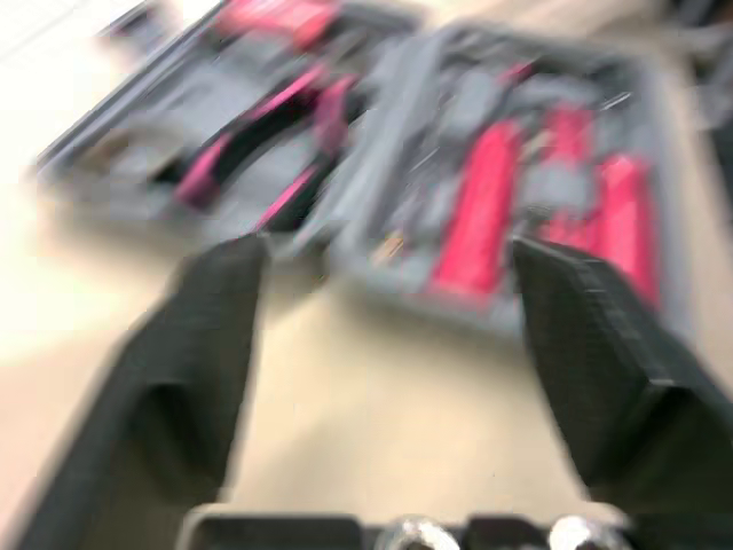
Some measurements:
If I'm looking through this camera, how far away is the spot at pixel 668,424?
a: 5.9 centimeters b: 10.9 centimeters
a: 5.9 centimeters

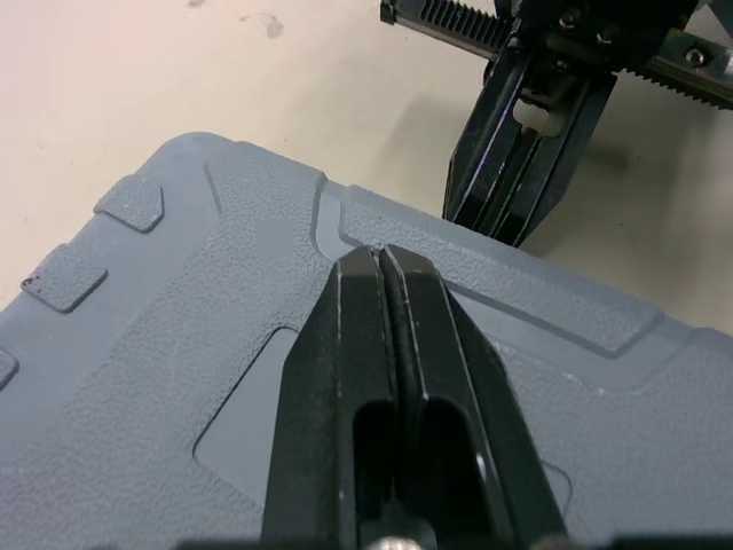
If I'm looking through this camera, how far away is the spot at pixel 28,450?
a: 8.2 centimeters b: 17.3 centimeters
a: 8.2 centimeters

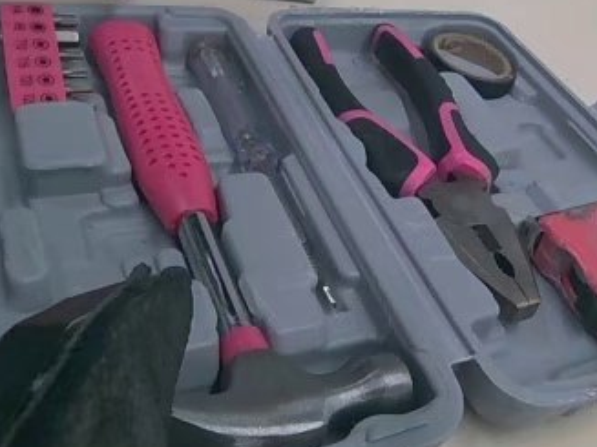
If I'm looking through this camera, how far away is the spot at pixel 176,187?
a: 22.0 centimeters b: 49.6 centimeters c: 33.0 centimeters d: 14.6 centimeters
a: 22.0 centimeters

